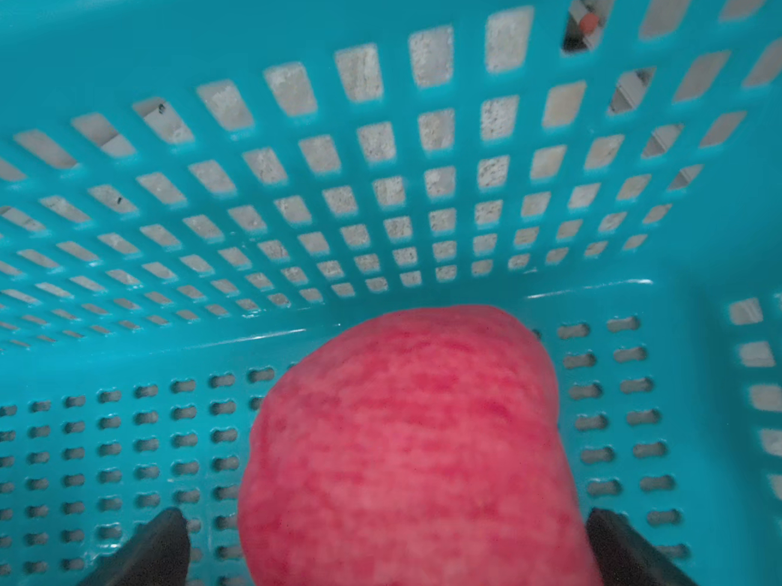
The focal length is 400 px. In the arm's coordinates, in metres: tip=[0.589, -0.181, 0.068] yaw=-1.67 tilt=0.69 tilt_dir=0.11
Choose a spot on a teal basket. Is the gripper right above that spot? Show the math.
Teal basket: at (187, 140)
Spot straight below the gripper: (389, 520)
Gap right in the image: about -0.027 m
Gap up in the image: about 0.067 m
Image right, in the arm's axes = (cos(yaw), sin(yaw)) = (cos(-1.67), sin(-1.67)) = (-0.099, -0.995)
Image up, in the arm's axes = (-sin(yaw), cos(yaw)) = (0.995, -0.099)
Move = gap right * image right + gap up * image up = -0.027 * (-0.099, -0.995) + 0.067 * (0.995, -0.099) = (0.069, 0.020) m
Target = tip + move = (0.589, -0.181) + (0.069, 0.020) = (0.658, -0.161) m
Length of the move = sqrt(0.069^2 + 0.020^2) = 0.072 m
Lined up (within 0.02 m)? 0.072 >= 0.02, so no
